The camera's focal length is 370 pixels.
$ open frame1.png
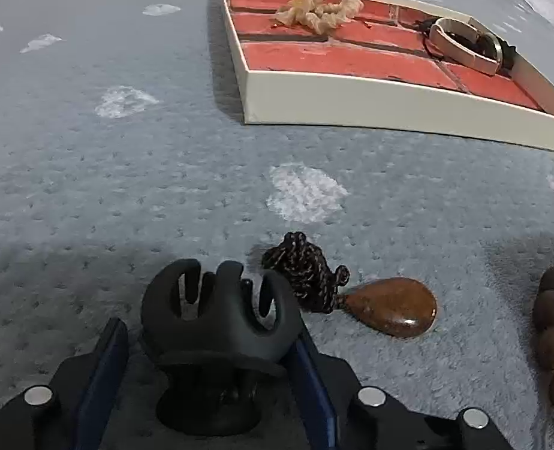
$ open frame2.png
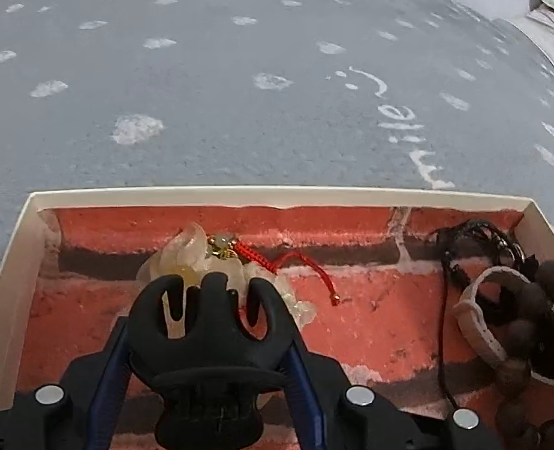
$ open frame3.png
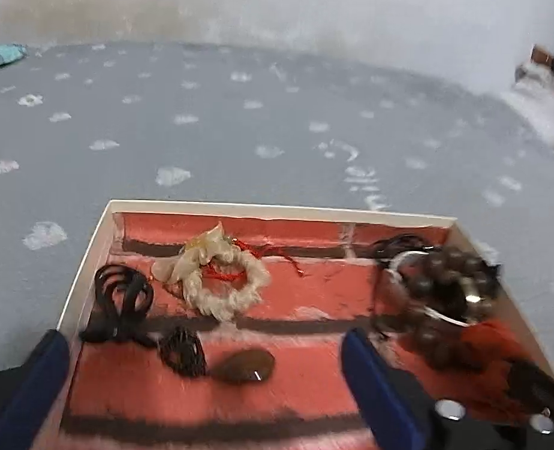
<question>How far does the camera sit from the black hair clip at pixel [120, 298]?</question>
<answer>Around 20.1 centimetres.</answer>
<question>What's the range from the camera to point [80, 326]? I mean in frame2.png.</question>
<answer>Around 14.9 centimetres.</answer>
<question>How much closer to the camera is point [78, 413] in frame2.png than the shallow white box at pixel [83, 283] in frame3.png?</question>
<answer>15.0 centimetres.</answer>
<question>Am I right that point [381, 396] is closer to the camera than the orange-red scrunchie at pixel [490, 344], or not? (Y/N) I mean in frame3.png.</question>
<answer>Y.</answer>
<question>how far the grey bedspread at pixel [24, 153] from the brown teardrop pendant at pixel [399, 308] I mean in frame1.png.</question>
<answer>Around 20.1 centimetres.</answer>
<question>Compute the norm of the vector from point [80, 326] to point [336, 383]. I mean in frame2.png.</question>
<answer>Around 12.4 centimetres.</answer>
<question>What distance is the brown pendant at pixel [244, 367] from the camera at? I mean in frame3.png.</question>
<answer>Around 20.7 centimetres.</answer>
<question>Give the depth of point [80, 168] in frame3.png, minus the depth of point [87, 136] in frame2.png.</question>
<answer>13.7 centimetres.</answer>
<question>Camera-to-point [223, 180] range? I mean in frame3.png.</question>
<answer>Around 40.1 centimetres.</answer>
